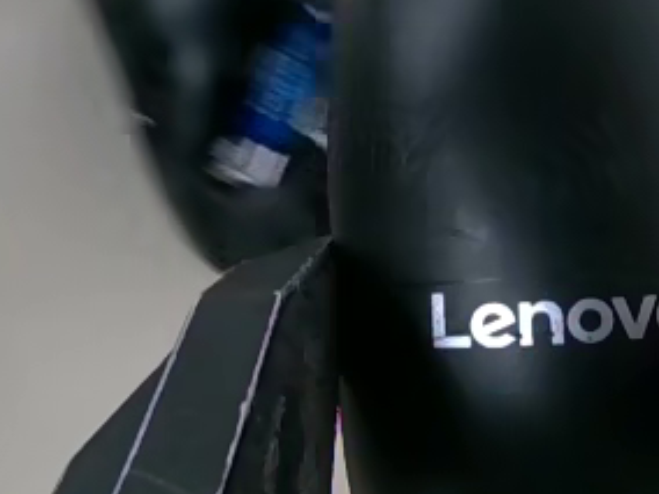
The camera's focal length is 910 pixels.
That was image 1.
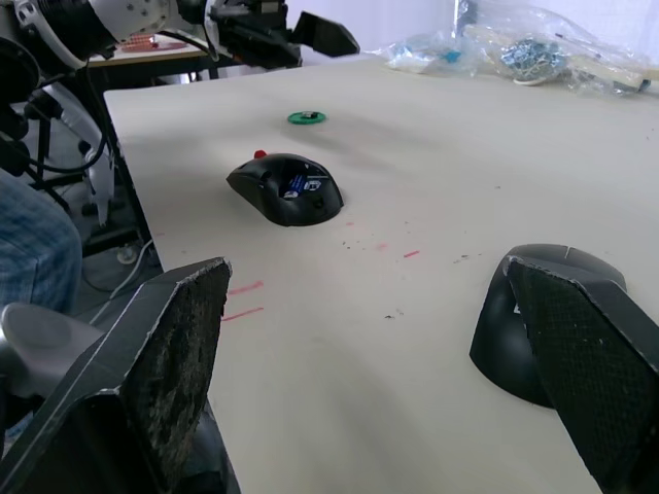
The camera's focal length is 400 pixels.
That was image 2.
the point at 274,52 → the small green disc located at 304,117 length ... 18.7 centimetres
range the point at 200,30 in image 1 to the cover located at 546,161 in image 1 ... 10.6 centimetres
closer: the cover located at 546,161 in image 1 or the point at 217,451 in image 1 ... the point at 217,451 in image 1
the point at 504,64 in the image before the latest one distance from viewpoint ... 9.0 centimetres
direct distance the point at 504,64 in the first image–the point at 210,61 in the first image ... 9.5 centimetres
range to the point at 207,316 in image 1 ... 7.6 centimetres
